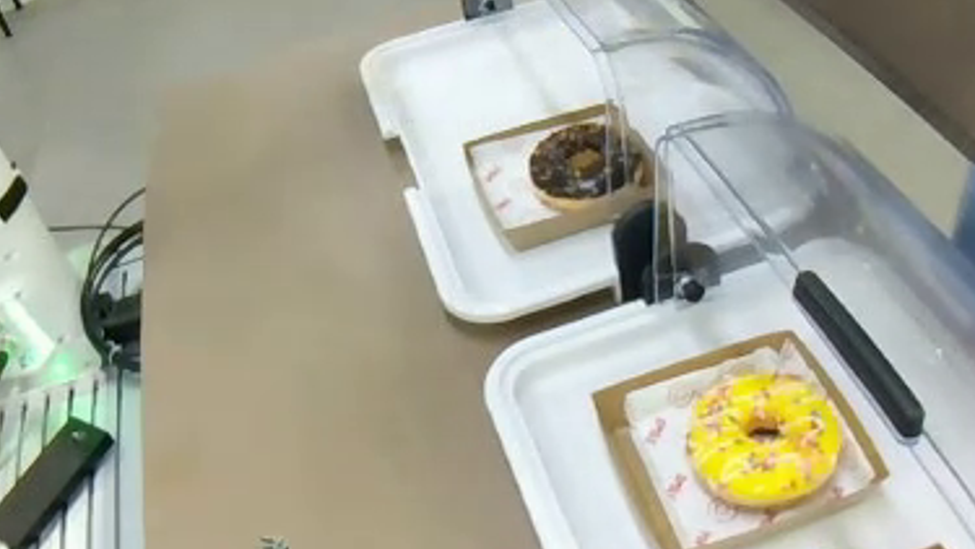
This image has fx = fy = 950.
> width of the yellow donut near x=763, y=448, in centimeters? No need to be exact.
9 cm
